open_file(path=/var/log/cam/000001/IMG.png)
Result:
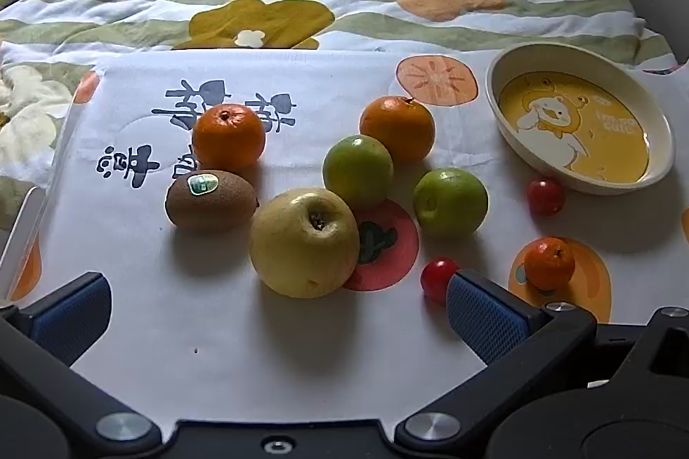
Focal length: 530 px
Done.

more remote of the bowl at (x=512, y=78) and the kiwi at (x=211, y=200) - the bowl
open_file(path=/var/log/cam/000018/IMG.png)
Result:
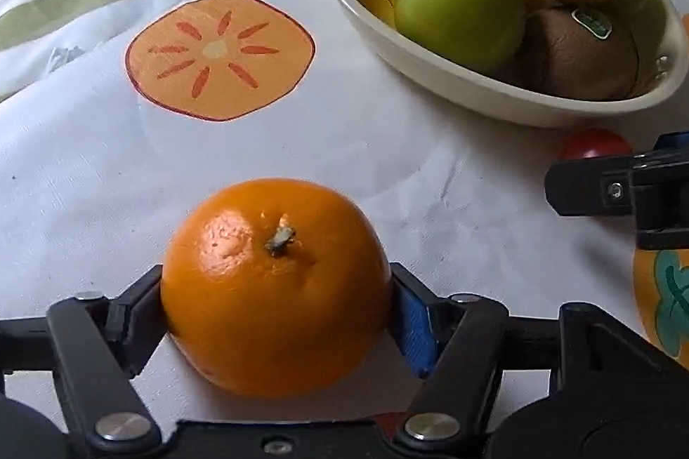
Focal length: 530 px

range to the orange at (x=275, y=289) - 11.1 centimeters
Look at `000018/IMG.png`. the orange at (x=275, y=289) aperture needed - 5.4 centimeters
